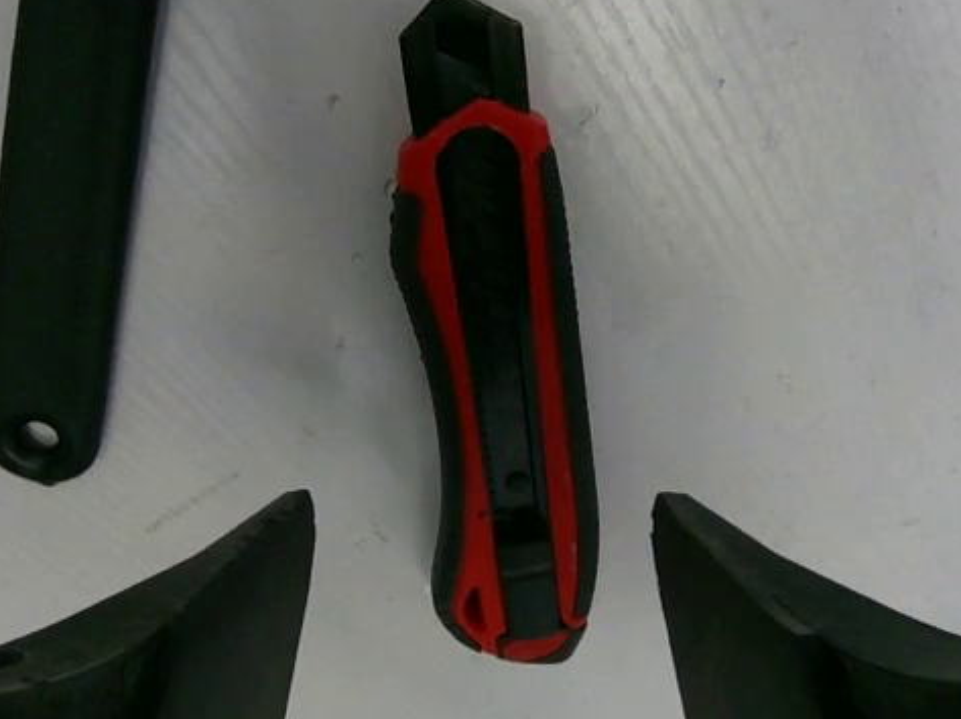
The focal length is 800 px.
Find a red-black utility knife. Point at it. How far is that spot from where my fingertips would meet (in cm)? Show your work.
Where the fingertips would meet: at (480, 511), depth ≈ 14.9 cm
Red-black utility knife: at (478, 222), depth ≈ 13.9 cm
Forward = object depth − fingertip depth = 13.9 − 14.9 = -1.0 cm
Right of the fingertips ≈ 0.0 cm
Down from the fingertips ≈ -5.2 cm
Straight-line distance = √(forward² + right² + down²) = √((-1.0)² + 0.0² + (-5.2)²) = 5.3 cm
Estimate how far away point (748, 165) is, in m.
0.15
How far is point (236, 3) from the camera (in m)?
0.13
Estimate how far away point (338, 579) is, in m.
0.20
